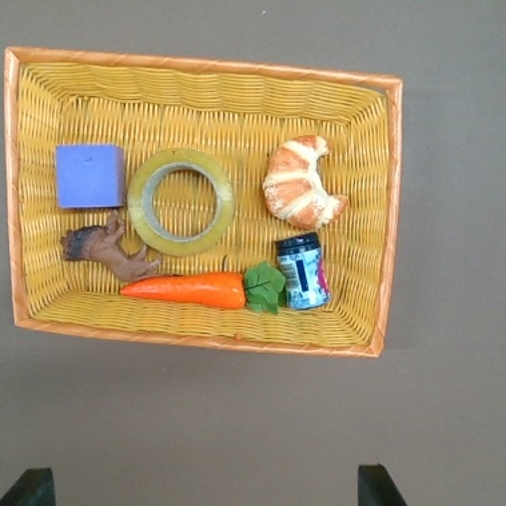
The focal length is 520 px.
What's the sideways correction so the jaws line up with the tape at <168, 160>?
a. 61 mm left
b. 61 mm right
a
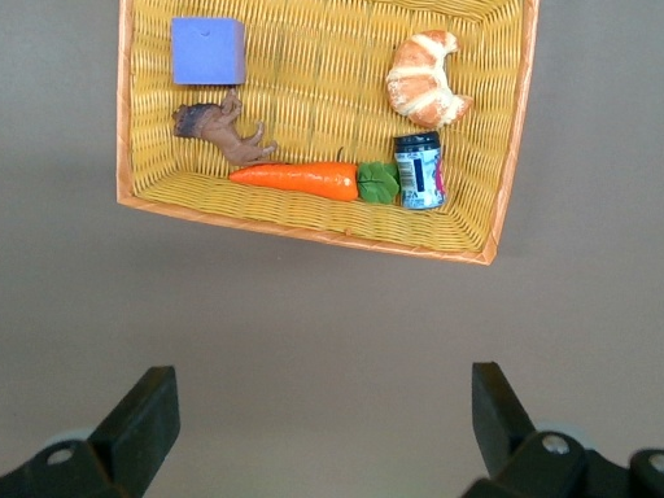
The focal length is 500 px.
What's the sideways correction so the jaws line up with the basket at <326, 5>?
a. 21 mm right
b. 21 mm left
b
